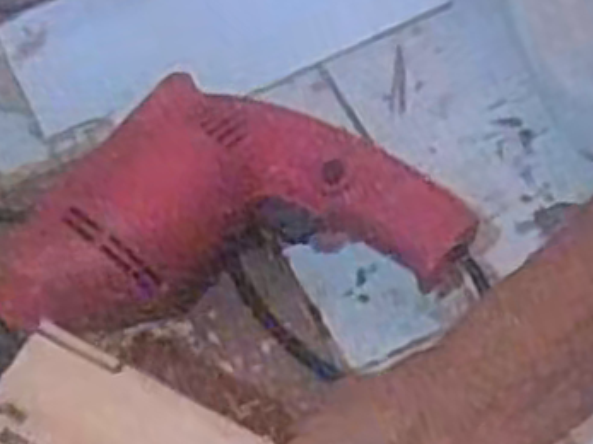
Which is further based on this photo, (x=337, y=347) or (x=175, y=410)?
(x=337, y=347)

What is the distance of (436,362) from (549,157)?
0.241m

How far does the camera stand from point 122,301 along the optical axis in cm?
58.5

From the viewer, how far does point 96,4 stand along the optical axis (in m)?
0.756

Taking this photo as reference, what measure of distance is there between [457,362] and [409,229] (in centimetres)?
14.1

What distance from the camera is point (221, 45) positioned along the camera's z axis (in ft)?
2.404

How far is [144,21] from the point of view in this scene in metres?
0.749

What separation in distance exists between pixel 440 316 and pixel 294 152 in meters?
0.113

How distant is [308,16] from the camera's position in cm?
73.9

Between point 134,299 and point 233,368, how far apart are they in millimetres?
59

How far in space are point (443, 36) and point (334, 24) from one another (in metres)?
0.069

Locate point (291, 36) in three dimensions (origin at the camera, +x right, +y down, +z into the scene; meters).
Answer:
(-0.003, -0.114, 0.729)

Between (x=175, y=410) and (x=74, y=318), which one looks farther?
(x=74, y=318)

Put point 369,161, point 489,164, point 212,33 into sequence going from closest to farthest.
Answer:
point 369,161 → point 489,164 → point 212,33

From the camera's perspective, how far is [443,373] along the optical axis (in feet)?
1.449

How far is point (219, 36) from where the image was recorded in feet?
2.421

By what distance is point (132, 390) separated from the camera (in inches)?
19.16

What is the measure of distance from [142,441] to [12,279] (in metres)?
0.145

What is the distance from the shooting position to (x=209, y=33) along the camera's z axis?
741mm

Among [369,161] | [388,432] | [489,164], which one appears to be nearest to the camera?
[388,432]

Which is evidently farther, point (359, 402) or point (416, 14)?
point (416, 14)

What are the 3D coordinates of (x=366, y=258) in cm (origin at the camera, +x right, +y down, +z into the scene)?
(3.7, 1.9, 62.9)

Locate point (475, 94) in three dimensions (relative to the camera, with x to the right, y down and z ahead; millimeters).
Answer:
(104, -74, 686)
